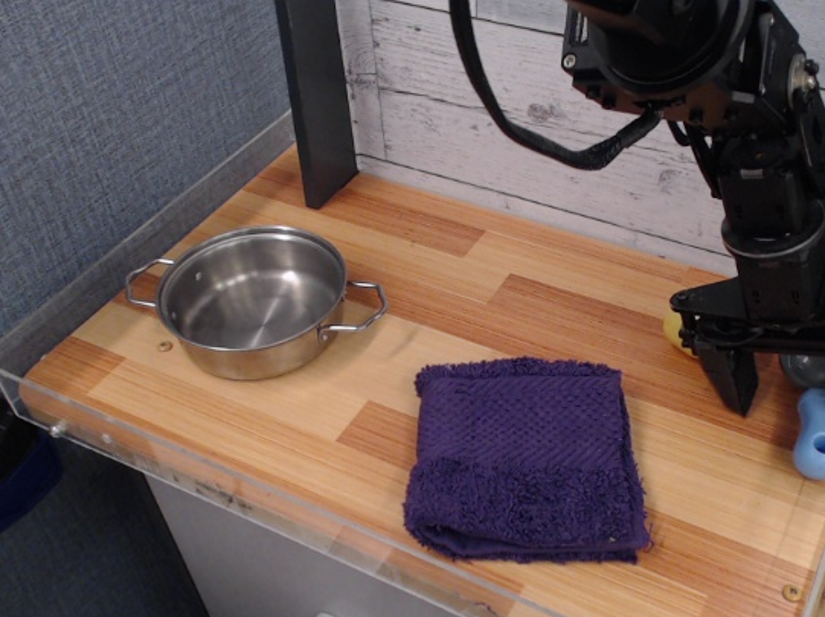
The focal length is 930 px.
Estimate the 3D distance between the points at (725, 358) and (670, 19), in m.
0.219
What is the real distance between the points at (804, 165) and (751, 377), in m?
0.134
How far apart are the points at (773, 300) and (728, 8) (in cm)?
16.4
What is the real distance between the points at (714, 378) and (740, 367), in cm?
1.3
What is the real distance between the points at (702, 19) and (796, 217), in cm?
12.9
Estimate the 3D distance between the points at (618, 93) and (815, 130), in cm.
8.7
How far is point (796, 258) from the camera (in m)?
0.361
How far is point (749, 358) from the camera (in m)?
0.451
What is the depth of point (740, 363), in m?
0.440
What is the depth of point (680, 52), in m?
0.244
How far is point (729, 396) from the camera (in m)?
0.446
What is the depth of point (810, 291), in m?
0.379
